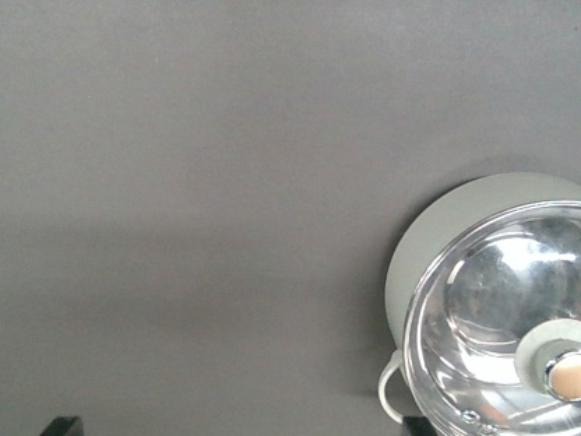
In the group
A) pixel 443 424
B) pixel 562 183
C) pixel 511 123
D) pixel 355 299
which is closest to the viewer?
pixel 443 424

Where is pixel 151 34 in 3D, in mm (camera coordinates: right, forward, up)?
(-138, 538, 182)

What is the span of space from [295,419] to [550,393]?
316mm

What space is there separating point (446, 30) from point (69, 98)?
1.253ft

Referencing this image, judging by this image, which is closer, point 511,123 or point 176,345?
point 511,123

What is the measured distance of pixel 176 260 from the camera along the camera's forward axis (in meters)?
0.593

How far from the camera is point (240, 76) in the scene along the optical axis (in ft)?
1.787

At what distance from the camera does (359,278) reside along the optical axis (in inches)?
23.26

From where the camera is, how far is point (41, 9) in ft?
1.756

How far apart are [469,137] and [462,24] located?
0.352ft

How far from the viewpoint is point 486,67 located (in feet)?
1.756

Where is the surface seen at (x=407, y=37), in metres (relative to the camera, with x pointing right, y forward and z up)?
(0.111, 0.532, 0.173)

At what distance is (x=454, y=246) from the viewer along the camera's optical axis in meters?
0.441

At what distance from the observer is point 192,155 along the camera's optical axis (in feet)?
1.853

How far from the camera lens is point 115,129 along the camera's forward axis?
1.841 ft

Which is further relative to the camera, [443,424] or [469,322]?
[469,322]

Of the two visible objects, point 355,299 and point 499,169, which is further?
point 355,299

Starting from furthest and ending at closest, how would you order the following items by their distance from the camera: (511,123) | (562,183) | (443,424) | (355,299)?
(355,299) → (511,123) → (562,183) → (443,424)

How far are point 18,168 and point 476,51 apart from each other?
1.594 ft

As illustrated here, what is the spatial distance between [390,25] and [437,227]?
0.199 metres

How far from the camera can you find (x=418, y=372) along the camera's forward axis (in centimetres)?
47.3

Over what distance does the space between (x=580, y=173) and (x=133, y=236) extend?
470 mm

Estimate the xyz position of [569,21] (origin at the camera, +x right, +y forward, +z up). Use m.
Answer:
(0.260, 0.523, 0.183)
